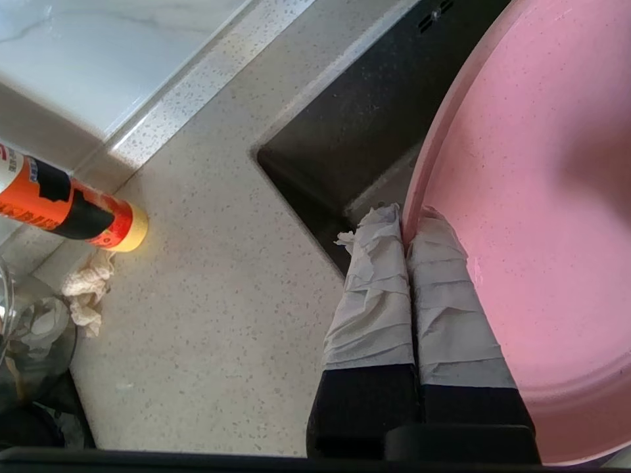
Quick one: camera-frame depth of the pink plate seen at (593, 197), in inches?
6.4
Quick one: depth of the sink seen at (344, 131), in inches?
21.8
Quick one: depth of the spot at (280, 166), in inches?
21.3
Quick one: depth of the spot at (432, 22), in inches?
19.6
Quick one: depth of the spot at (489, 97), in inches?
5.1
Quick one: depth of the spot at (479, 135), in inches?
5.3
